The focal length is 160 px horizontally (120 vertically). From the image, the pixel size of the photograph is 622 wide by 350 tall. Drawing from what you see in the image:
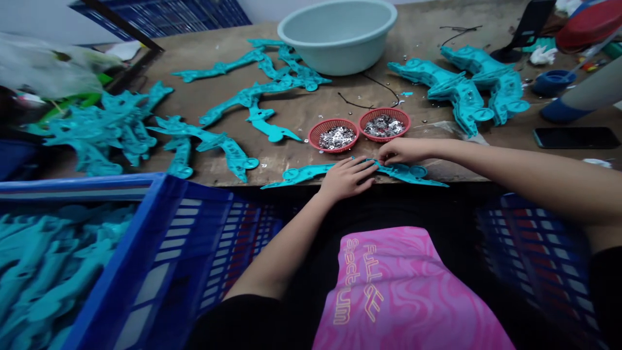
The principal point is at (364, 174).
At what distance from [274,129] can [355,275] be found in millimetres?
519

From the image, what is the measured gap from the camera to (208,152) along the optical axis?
1.611 ft

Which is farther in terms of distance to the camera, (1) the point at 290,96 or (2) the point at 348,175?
(1) the point at 290,96

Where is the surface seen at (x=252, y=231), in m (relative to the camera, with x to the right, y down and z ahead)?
(-0.378, 0.257, 0.530)

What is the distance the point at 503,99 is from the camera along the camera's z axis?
0.390 metres

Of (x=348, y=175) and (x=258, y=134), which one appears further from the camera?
(x=258, y=134)

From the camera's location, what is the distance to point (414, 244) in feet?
0.940

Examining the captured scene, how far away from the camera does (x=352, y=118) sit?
48.6cm

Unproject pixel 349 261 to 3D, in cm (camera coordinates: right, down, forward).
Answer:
(-2.6, 19.6, 26.4)

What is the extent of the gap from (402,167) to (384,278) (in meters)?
0.277

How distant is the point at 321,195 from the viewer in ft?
1.139

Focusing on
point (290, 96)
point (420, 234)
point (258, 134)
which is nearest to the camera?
point (420, 234)

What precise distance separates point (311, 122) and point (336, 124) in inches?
3.84

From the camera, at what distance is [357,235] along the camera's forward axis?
321mm

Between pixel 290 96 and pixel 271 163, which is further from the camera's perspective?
pixel 290 96

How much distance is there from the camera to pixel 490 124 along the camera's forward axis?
42.8 centimetres

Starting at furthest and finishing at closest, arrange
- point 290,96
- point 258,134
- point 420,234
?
point 290,96
point 258,134
point 420,234

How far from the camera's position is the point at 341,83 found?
557 mm

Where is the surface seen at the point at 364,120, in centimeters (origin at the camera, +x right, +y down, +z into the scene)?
(0.0, -20.7, 46.0)

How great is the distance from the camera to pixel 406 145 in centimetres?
30.2

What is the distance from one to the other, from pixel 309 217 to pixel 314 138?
0.951 feet

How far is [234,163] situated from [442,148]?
528mm

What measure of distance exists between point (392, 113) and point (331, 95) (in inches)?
9.77
